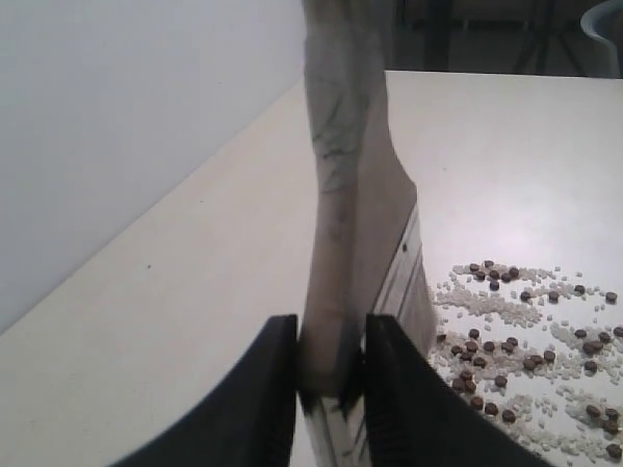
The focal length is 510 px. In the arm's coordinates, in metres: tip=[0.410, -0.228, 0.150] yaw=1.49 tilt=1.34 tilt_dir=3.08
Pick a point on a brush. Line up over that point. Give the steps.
Brush: pixel (348, 198)
Where the gripper would land: (337, 352)
Gap right in the image ≈ 0.004 m
Gap up in the image ≈ 0.016 m
Image right, in the arm's axes = (cos(yaw), sin(yaw)) = (cos(1.49), sin(1.49)) = (0.081, 0.997)
Image up, in the arm's axes = (-sin(yaw), cos(yaw)) = (-0.997, 0.081)
Move = gap right * image right + gap up * image up = 0.004 * (0.081, 0.997) + 0.016 * (-0.997, 0.081) = (-0.016, 0.005) m
Target = tip + move = (0.410, -0.228) + (-0.016, 0.005) = (0.394, -0.223) m
Length of the move = sqrt((-0.016)^2 + 0.005^2) = 0.017 m
Lined up before moving (within 0.02 m)? 0.017 < 0.02, so yes
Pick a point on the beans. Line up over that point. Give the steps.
Beans: pixel (530, 358)
Where the gripper would land: (337, 352)
Gap right in the image ≈ 0.121 m
Gap up in the image ≈ 0.152 m
Image right, in the arm's axes = (cos(yaw), sin(yaw)) = (cos(1.49), sin(1.49)) = (0.081, 0.997)
Image up, in the arm's axes = (-sin(yaw), cos(yaw)) = (-0.997, 0.081)
Move = gap right * image right + gap up * image up = 0.121 * (0.081, 0.997) + 0.152 * (-0.997, 0.081) = (-0.142, 0.133) m
Target = tip + move = (0.410, -0.228) + (-0.142, 0.133) = (0.268, -0.095) m
Length of the move = sqrt((-0.142)^2 + 0.133^2) = 0.195 m
Lined up before moving (within 0.02 m)? 0.195 >= 0.02, so no
